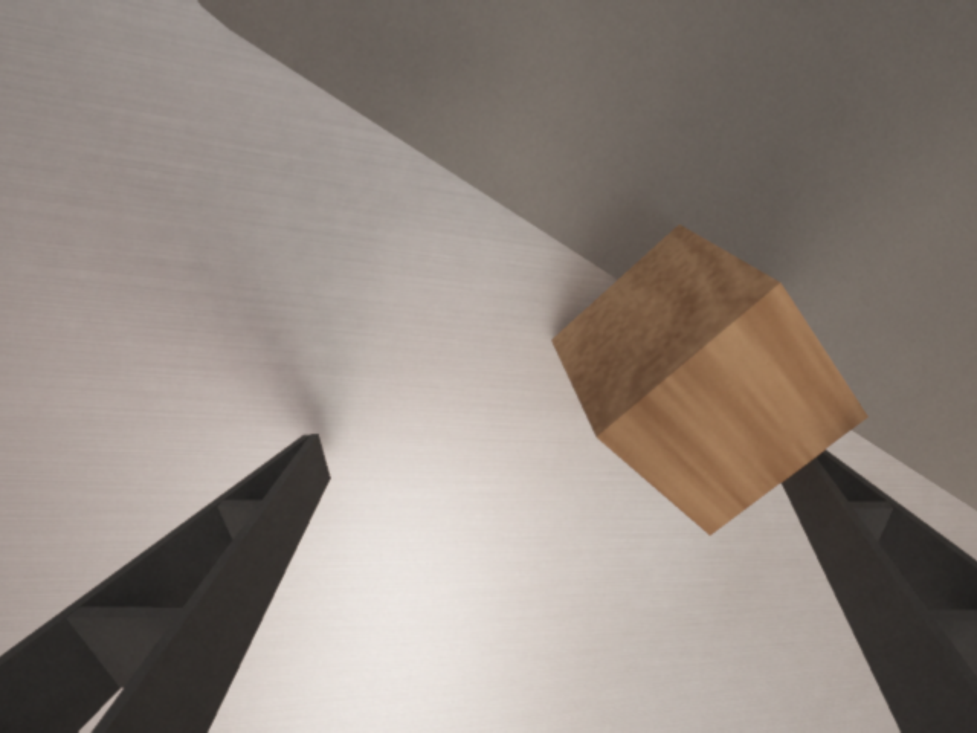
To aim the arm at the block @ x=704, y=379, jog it 2.4 cm to the right and 3.0 cm up.
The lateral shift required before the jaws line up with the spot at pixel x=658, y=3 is 1.8 cm to the right.
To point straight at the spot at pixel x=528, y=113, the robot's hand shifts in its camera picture up.
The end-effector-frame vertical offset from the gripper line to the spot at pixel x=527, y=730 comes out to 13.9 cm down.
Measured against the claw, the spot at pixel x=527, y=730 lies left.
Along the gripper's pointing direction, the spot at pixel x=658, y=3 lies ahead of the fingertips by 2.1 cm.
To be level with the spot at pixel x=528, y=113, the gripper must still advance 1.6 cm.
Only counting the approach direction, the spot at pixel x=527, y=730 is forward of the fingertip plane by 0.9 cm.
